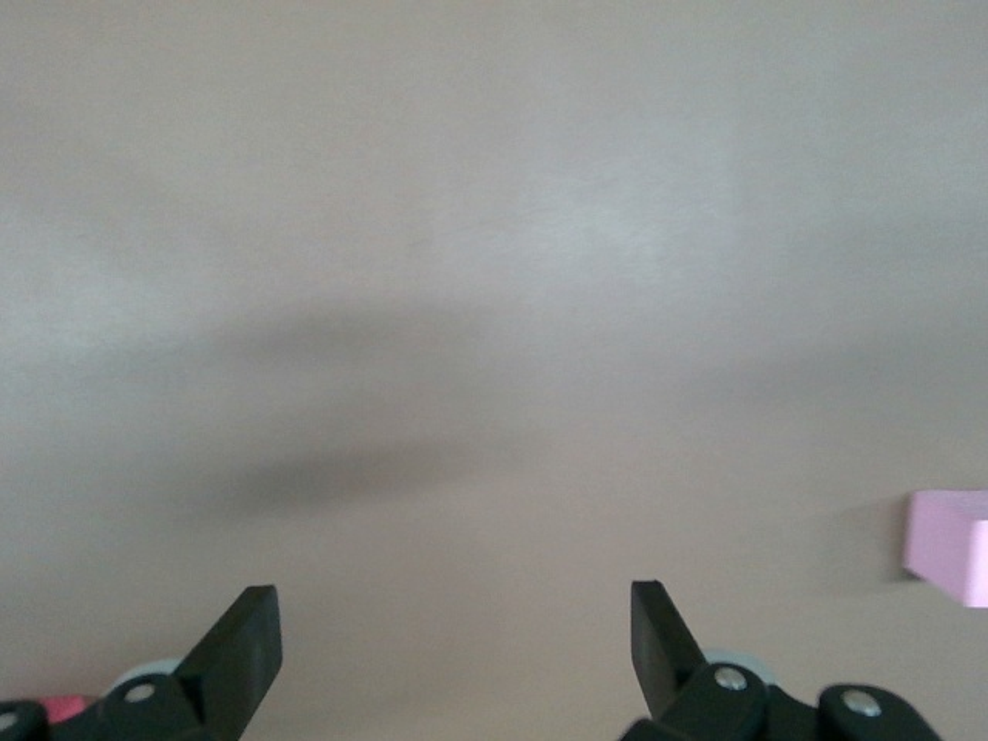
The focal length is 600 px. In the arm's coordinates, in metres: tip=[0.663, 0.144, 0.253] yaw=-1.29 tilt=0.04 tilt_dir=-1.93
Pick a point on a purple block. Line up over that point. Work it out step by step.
Purple block: pixel (948, 521)
Where the gripper would land: (468, 408)
Offset right in the image ≈ 0.336 m
Offset up in the image ≈ -0.081 m
Image right, in the arm's axes = (cos(yaw), sin(yaw)) = (cos(-1.29), sin(-1.29)) = (0.277, -0.961)
Image up, in the arm's axes = (-sin(yaw), cos(yaw)) = (0.961, 0.277)
Move = offset right × image right + offset up × image up = 0.336 × (0.277, -0.961) + (-0.081) × (0.961, 0.277) = (0.015, -0.345) m
Target = tip + move = (0.663, 0.144) + (0.015, -0.345) = (0.678, -0.201) m
Distance to move = √(0.015² + (-0.345)²) = 0.345 m
Lined up before moving (within 0.02 m)? 0.345 ≥ 0.02, so no
